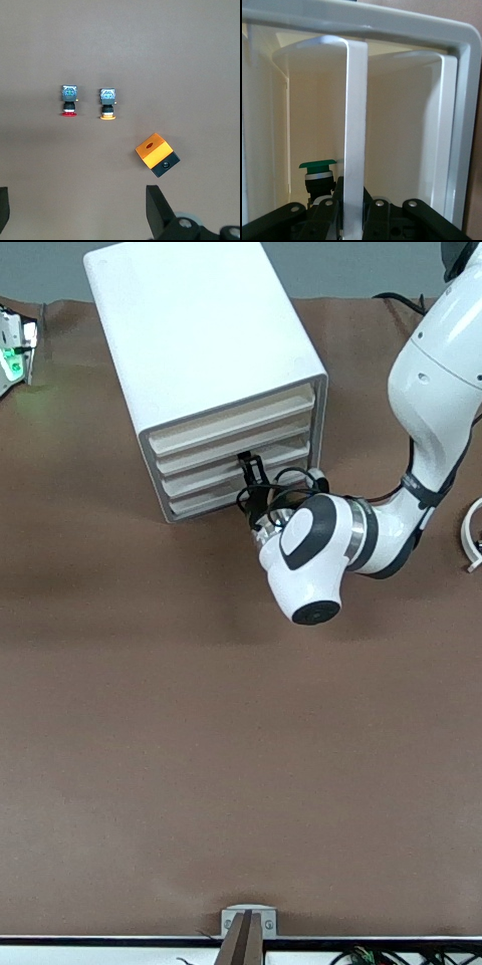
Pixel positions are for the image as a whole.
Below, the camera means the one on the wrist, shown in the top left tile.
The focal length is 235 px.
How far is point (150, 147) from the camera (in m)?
0.579
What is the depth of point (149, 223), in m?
0.157
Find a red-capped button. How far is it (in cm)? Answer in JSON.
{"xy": [68, 101], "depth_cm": 57.1}
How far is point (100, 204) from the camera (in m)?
0.651
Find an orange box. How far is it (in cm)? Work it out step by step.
Pixel: (157, 153)
Edges: (146, 140), (169, 169)
Span in the image = √((169 − 146)² + (169 − 140)²) = 37 px
True span ≈ 9.0 cm
Distance from the camera = focal length × true span / span in the image = 235 × 9.0 / 37 = 57.2 cm
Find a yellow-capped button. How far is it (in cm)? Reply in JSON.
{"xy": [107, 103], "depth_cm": 57.6}
